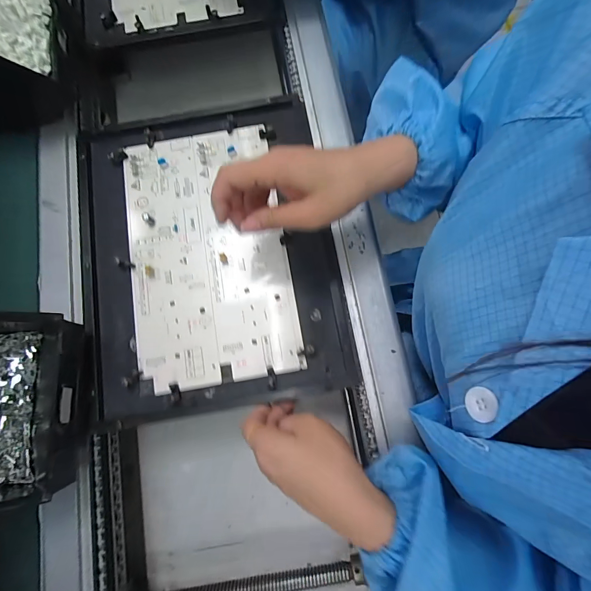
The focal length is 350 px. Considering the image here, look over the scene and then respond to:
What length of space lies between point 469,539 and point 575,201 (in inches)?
9.31

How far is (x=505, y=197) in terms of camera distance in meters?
0.21

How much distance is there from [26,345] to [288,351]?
254mm

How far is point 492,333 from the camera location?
7.96 inches

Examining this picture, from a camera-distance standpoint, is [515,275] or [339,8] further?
[339,8]

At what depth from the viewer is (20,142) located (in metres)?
0.41

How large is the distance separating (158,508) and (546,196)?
497mm

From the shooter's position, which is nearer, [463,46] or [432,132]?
[432,132]

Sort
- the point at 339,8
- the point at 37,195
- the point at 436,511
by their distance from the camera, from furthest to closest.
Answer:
the point at 339,8
the point at 37,195
the point at 436,511

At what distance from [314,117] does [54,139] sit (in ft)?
1.02

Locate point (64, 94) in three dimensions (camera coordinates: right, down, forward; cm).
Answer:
(-25.5, -22.2, 38.5)

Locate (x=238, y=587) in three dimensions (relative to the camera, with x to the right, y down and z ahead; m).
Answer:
(-0.062, 0.320, 0.382)

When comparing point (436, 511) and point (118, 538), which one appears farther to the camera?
point (118, 538)

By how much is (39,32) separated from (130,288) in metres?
0.29

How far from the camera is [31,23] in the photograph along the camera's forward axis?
14.82 inches

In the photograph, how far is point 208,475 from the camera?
1.448 feet

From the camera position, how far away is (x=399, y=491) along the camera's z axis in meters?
0.26

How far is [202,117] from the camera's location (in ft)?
1.39

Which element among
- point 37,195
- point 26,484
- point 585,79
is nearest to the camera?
point 585,79

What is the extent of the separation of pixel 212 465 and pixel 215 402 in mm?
147

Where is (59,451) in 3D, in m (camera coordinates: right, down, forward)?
(-0.225, 0.149, 0.332)

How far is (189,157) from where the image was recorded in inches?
16.41

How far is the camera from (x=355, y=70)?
0.65 meters
